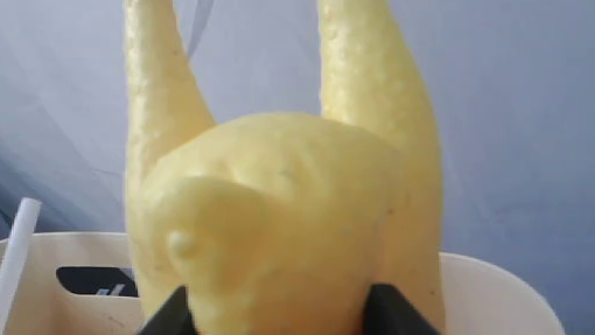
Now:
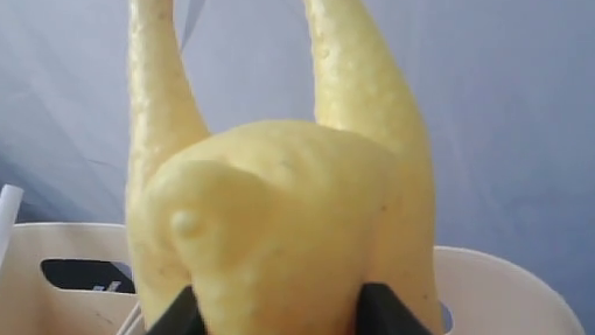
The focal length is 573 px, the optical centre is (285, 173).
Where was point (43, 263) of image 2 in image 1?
[59, 270]
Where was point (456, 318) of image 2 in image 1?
[448, 318]
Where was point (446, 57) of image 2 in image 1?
[437, 72]
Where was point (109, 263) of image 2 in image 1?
[119, 269]
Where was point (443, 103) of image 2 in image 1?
[436, 114]
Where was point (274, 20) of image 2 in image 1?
[275, 37]
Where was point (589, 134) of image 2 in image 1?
[573, 143]
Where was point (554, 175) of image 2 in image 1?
[542, 181]
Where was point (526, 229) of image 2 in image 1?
[517, 232]
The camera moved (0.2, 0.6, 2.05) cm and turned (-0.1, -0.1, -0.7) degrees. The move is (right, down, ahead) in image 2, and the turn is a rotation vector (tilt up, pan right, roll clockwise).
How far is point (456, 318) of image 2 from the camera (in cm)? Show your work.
Match in image 1: (448, 318)
Lens distortion: small
With the camera's turn undone = (448, 318) rotated by (0.1, 0.1, 0.7) degrees = (447, 319)
Disparity in x = 447 - 456 = -9 px, too small to triangulate
Depth ~ 25.6 cm
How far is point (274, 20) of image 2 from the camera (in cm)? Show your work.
Match in image 1: (275, 37)
Lens distortion: small
With the camera's turn undone = (275, 37) rotated by (0.1, 0.1, 0.7) degrees = (278, 36)
Disparity in y = 36 - 20 = 16 px
Pixels from centre = 36 - 173 = -137 px
Depth = (focal length * move down - pixels from centre * move ahead) / disparity = (573 * 0.6 - (-137) * 2.05) / 16 = (343.8 - (-280.85)) / 16 = 624.65 / 16 = 39.0 cm
